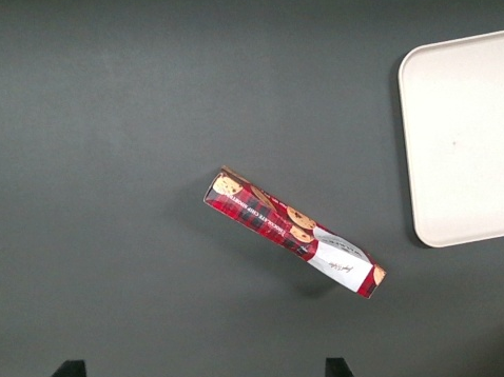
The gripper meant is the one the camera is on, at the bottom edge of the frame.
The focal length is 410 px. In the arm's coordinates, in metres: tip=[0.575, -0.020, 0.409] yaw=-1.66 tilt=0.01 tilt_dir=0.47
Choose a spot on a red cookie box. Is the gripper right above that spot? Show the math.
Red cookie box: pixel (233, 195)
Going straight down, the gripper lands at: (224, 222)
Gap right in the picture ≈ 0.013 m
Gap up in the picture ≈ 0.043 m
Picture right, in the arm's axes = (cos(yaw), sin(yaw)) = (cos(-1.66), sin(-1.66)) = (-0.089, -0.996)
Picture up, in the arm's axes = (-sin(yaw), cos(yaw)) = (0.996, -0.089)
Move = gap right * picture right + gap up * picture up = 0.013 * (-0.089, -0.996) + 0.043 * (0.996, -0.089) = (0.042, -0.017) m
Target = tip + move = (0.575, -0.020) + (0.042, -0.017) = (0.617, -0.037) m
Distance to move = sqrt(0.042^2 + (-0.017)^2) = 0.045 m
Lined up (within 0.02 m)? 0.045 >= 0.02, so no
